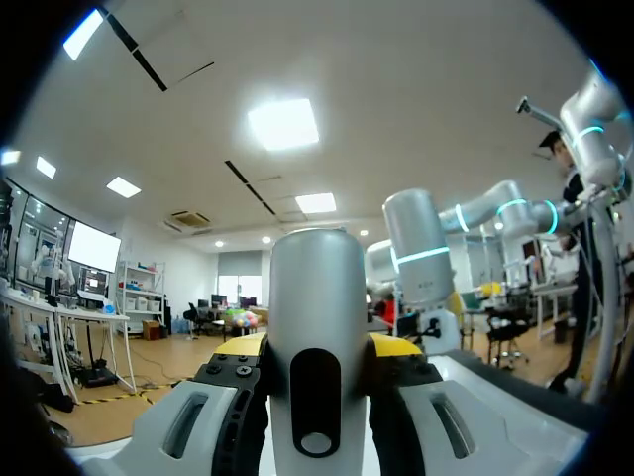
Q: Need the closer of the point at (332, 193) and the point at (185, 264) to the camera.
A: point at (332, 193)
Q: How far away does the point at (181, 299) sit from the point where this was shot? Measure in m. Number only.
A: 4.41
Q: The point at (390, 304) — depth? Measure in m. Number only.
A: 4.06
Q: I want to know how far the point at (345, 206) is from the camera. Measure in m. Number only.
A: 3.74
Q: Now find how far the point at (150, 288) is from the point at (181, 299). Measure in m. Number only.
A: 1.00
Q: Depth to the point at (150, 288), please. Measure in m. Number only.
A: 3.58
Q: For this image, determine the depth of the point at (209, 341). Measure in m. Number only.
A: 3.76
